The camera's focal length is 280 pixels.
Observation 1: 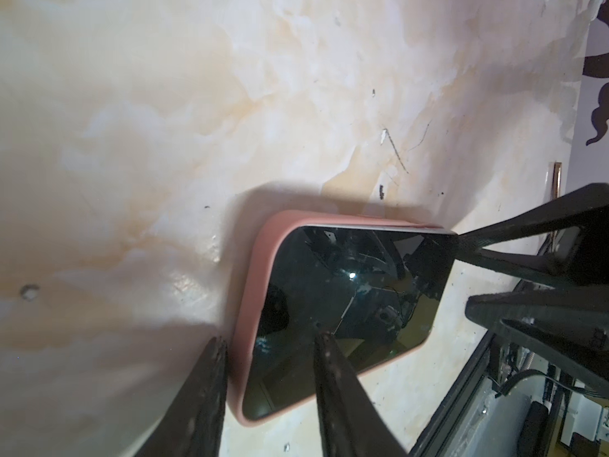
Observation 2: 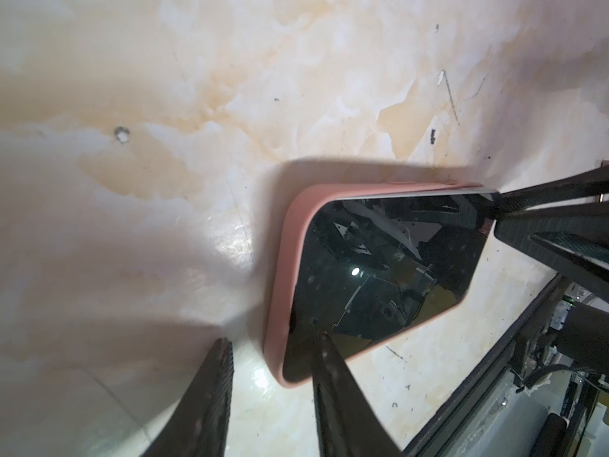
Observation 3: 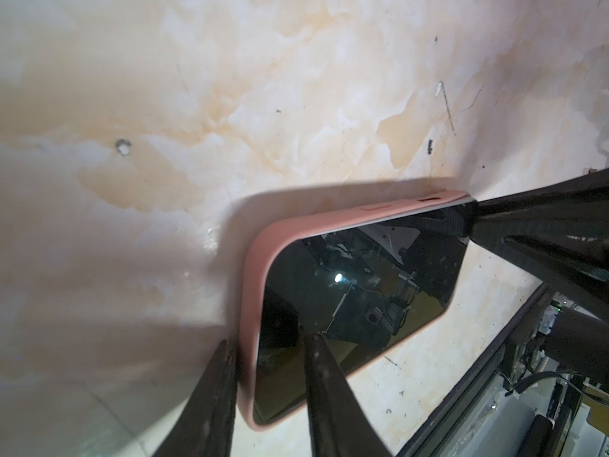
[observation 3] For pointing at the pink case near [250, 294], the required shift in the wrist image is up.
